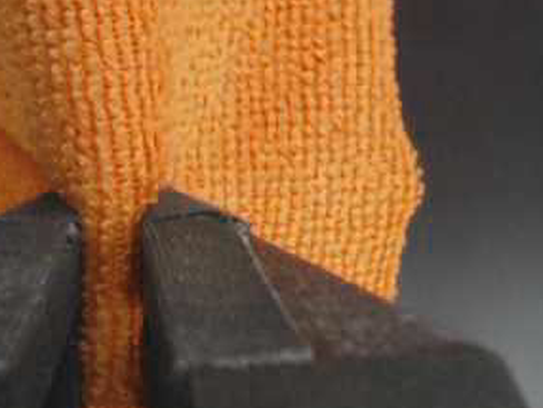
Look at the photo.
the spot at pixel column 463, row 130 distance to camera: 0.302 metres
the spot at pixel column 505, row 29 distance to camera: 0.298 metres
the spot at pixel column 521, row 20 distance to camera: 0.298 metres
